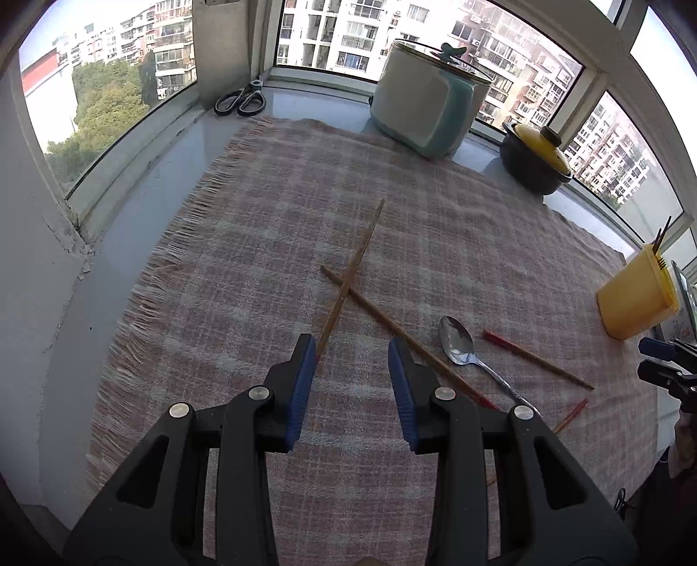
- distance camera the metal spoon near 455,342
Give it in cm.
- 21.5 cm
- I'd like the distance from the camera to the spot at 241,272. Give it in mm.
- 212 mm
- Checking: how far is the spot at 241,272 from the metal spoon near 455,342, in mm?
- 192 mm
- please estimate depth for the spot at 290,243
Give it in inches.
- 9.3 in
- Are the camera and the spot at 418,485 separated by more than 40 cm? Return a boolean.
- false
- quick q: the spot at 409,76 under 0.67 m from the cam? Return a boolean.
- true
